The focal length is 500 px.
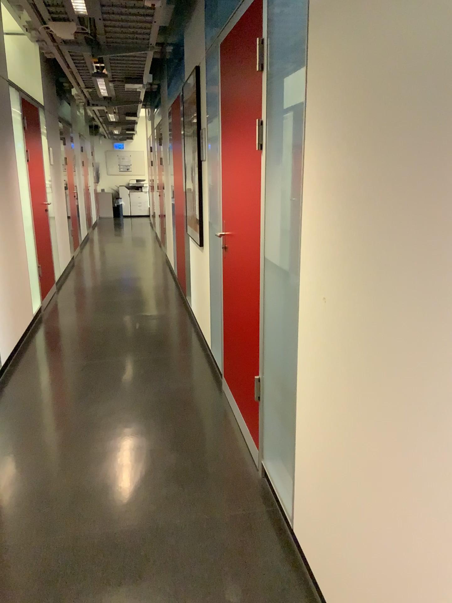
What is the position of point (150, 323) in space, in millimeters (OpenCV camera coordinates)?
(-722, 270, 4867)

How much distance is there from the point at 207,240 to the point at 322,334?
218cm

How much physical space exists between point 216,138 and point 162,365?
1.72 m

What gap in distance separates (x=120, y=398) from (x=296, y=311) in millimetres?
1857

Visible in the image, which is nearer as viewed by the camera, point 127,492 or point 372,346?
point 372,346

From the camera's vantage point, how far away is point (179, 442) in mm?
2703

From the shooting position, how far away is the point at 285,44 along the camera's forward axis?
1767 millimetres

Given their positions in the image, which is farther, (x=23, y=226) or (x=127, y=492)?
(x=23, y=226)

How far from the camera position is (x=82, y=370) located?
3.69 meters

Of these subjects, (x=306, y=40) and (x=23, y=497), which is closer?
(x=306, y=40)

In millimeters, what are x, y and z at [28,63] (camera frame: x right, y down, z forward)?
(-1782, -2094, 4539)

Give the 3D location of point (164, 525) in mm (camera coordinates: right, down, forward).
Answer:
(-249, 953, 2074)

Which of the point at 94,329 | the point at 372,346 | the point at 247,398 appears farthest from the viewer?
the point at 94,329

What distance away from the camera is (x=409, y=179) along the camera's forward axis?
0.99 meters

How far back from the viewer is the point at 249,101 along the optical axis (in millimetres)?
2363

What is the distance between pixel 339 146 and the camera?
1.32 meters

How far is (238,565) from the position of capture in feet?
6.11

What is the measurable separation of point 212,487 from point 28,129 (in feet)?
12.4

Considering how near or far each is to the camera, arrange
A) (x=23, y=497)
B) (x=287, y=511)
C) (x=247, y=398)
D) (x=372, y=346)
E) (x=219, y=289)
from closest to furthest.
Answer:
(x=372, y=346)
(x=287, y=511)
(x=23, y=497)
(x=247, y=398)
(x=219, y=289)

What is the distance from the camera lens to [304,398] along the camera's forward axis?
1.72m

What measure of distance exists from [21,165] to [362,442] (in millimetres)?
3944

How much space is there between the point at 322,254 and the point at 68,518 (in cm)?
156

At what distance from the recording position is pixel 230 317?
2941mm
